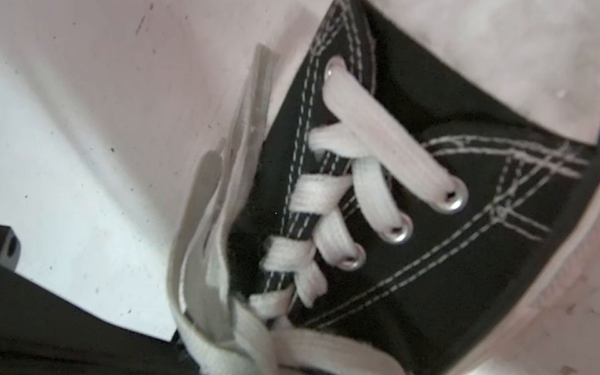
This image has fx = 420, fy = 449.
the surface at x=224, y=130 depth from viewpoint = 18 centimetres
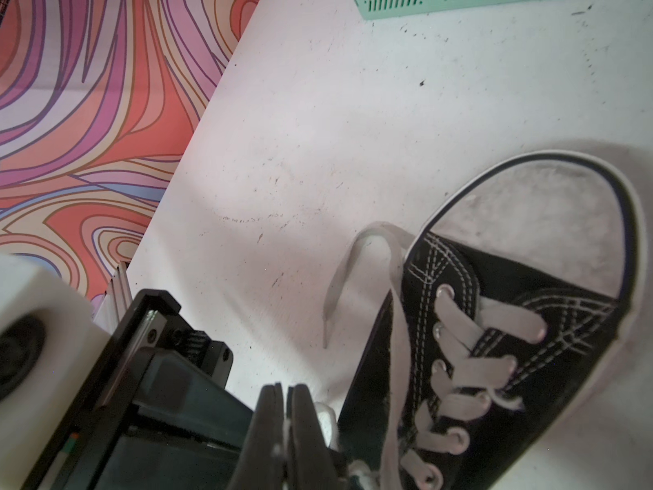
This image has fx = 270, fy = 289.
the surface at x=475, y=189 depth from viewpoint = 15 centimetres
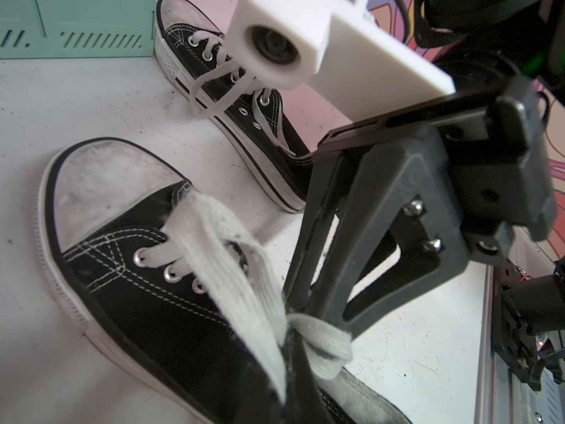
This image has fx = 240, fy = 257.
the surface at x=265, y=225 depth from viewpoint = 21 centimetres
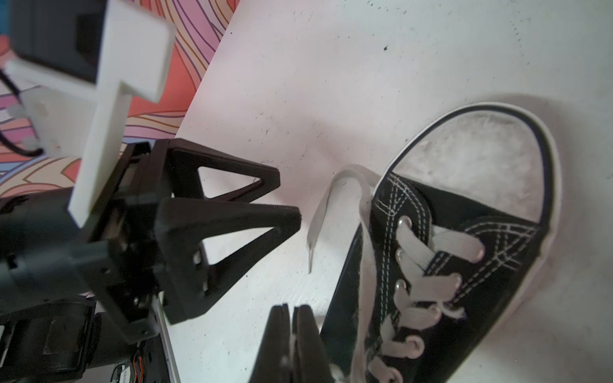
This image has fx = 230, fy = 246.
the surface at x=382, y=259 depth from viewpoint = 15 centimetres
